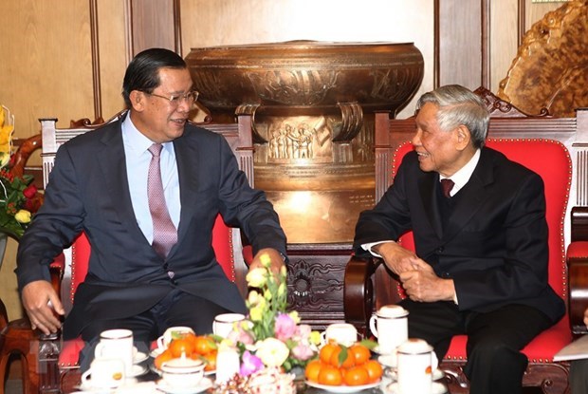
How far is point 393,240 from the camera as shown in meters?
3.19

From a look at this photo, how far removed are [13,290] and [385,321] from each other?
283 cm

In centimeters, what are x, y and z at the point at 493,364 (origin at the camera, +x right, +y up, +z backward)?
(55, -46, -276)

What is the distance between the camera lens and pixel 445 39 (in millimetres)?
4887

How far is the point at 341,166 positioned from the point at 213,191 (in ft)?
3.88

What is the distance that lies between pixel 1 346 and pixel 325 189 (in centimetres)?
150

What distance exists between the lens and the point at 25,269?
2832 mm

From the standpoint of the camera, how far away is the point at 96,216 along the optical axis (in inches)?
122

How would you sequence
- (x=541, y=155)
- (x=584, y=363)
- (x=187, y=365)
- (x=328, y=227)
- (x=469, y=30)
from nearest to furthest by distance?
(x=187, y=365)
(x=584, y=363)
(x=541, y=155)
(x=328, y=227)
(x=469, y=30)

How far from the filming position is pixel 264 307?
85.6 inches

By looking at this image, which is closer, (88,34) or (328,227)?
(328,227)

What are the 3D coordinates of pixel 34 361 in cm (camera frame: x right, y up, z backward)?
(-77, -48, -294)

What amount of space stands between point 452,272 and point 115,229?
1058mm

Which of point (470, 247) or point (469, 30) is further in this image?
point (469, 30)

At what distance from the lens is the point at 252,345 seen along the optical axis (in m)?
2.19

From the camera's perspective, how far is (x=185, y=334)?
2.39 m

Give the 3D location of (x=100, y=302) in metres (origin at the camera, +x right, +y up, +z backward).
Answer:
(-0.58, -0.32, -2.98)

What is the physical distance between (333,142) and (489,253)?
1.31 m

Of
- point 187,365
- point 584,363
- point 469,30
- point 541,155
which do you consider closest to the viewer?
point 187,365

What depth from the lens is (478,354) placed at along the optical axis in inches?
109

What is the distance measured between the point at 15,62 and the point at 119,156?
6.81 ft

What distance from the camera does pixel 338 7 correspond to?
4973 millimetres
